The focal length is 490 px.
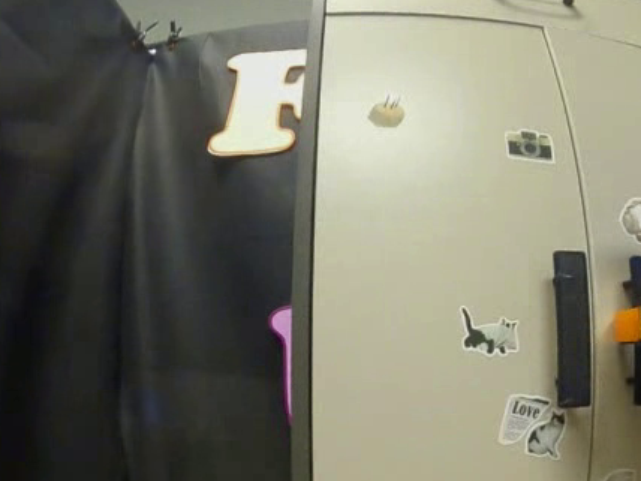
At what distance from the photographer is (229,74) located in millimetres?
962

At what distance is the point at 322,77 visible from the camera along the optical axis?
456 mm

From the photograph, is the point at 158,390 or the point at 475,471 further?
the point at 158,390

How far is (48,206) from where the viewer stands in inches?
25.44

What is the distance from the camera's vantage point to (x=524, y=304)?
37.2 centimetres

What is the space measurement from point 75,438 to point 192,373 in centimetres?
24.6

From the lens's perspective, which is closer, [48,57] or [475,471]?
[475,471]

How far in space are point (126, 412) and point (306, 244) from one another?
61.6 centimetres

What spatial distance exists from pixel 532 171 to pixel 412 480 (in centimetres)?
32.8

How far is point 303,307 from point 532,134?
0.932ft

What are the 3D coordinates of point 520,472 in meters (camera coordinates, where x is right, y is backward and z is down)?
(0.169, -0.332, 0.216)

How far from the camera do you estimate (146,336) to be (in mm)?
811

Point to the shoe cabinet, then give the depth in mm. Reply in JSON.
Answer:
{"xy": [450, 361], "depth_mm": 364}

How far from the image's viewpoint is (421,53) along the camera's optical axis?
46.2cm

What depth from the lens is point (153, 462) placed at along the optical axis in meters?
0.750

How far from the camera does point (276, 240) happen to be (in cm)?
84.3

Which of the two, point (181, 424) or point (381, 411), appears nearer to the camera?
point (381, 411)

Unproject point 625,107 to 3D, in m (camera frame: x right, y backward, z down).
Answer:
(0.317, -0.427, -0.183)
